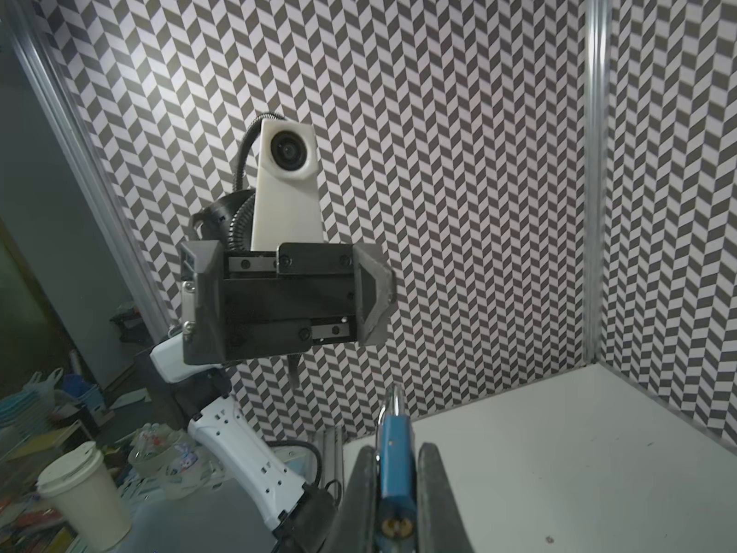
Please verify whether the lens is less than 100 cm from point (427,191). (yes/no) yes
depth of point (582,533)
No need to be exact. approx. 43 cm
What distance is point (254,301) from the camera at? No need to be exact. approx. 19 cm
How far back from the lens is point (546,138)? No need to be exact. approx. 66 cm
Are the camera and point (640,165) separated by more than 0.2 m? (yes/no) yes
